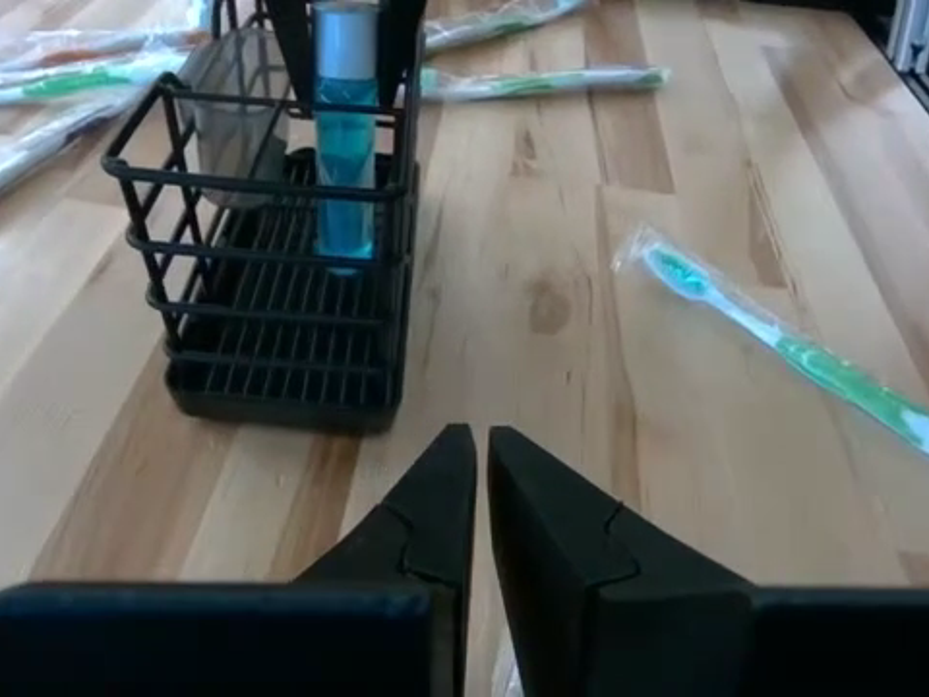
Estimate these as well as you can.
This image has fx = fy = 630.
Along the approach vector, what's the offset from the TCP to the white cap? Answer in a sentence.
In the pointing direction, the distance still to close between the jaws and the white cap is 12 centimetres.
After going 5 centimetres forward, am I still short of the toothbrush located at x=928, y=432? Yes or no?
yes
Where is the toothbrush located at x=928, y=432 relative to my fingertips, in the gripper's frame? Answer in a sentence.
Move the gripper 18 centimetres to the right, 5 centimetres down and 11 centimetres forward.
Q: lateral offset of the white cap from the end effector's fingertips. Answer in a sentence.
The lateral move that lines the hand up with the white cap is 4 centimetres to the left.
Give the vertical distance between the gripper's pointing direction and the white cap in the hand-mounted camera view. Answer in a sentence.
Measured in the wrist cam image, the white cap's vertical distance from the end effector's aim line is 7 centimetres up.
